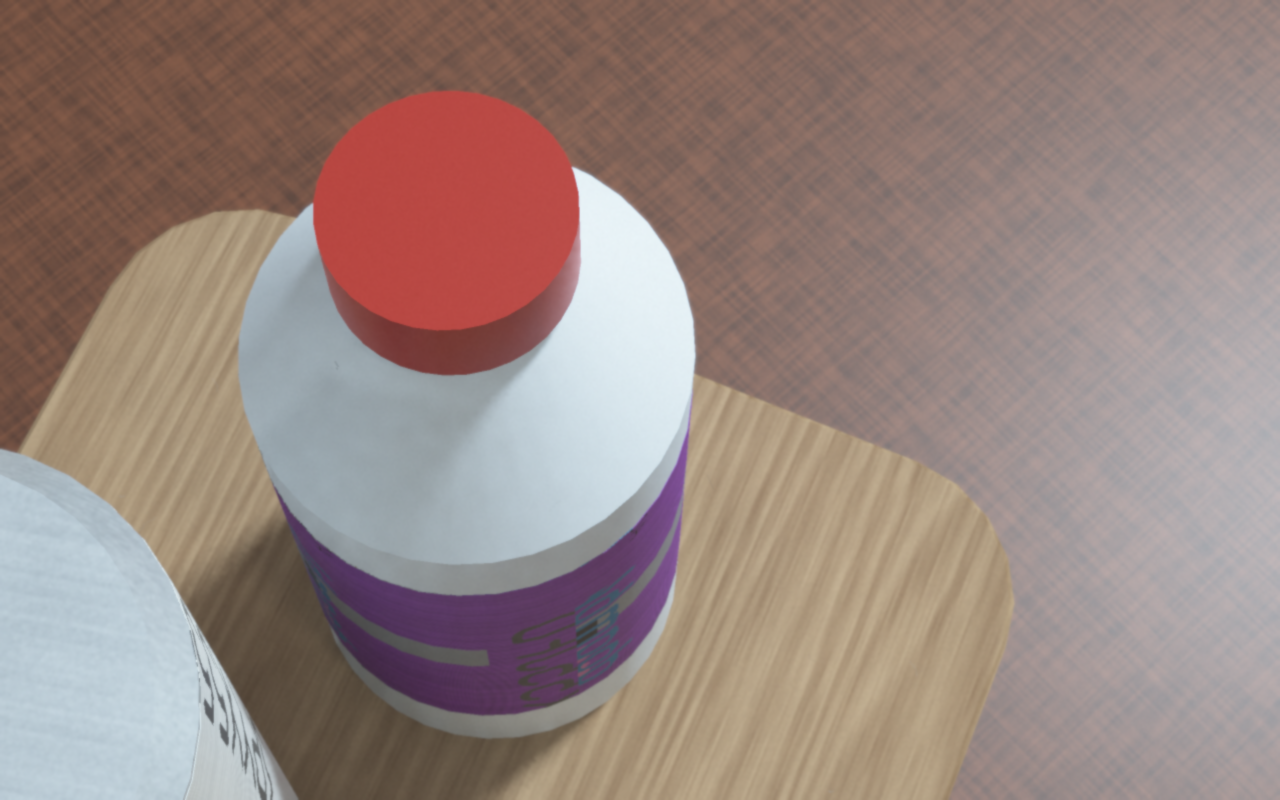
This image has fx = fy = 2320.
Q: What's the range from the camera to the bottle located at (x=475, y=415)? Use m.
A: Somewhere near 0.274 m.
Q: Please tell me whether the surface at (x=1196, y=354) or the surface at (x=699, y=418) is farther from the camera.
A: The surface at (x=1196, y=354) is farther.
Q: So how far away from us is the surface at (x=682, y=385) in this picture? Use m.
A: Around 0.294 m.
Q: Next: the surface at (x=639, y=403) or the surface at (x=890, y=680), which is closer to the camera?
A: The surface at (x=639, y=403), it seems.
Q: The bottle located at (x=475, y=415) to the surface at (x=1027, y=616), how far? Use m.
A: About 0.287 m, straight-line.
